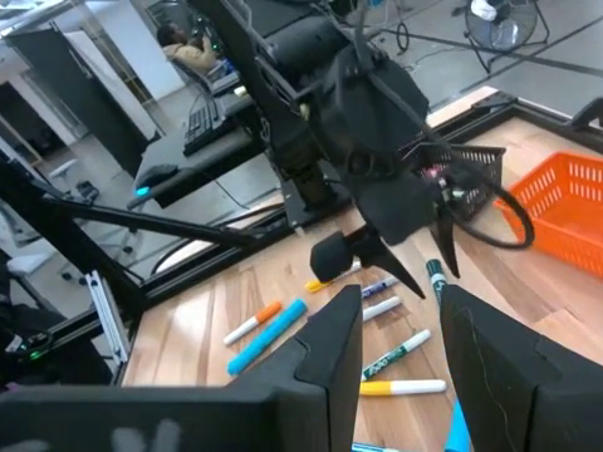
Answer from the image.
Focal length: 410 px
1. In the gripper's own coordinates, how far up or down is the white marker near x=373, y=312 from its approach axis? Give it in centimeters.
down by 20 cm
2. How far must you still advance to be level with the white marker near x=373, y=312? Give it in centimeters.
approx. 31 cm
